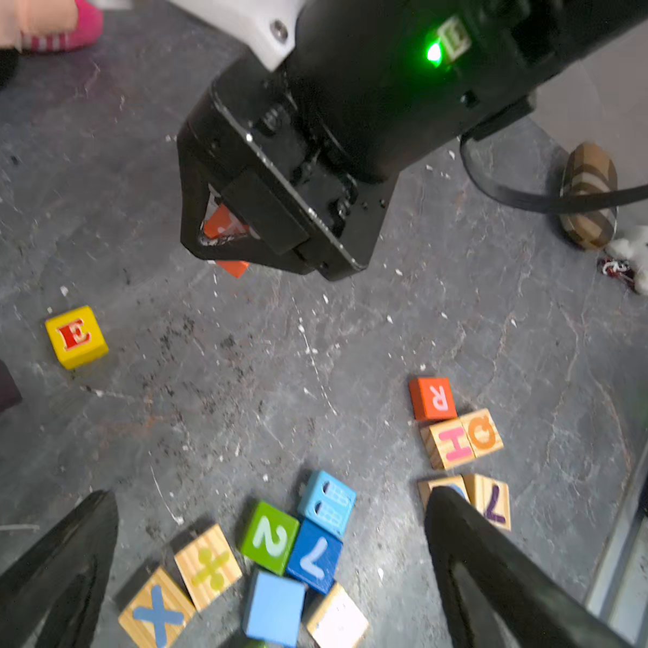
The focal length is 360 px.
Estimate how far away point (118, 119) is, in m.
0.34
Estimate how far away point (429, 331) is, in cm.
32.9
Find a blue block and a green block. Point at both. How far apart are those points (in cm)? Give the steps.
Blue block: at (278, 595), depth ≈ 21.3 cm
Green block: at (271, 534), depth ≈ 22.4 cm
Gap across the image ≈ 2.8 cm
Depth gap = 22.4 − 21.3 = 1.1 cm
Straight-line distance = √(gap across the image² + depth gap²) = √(2.8² + 1.1²) = 3.0 cm
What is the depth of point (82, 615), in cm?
8.0
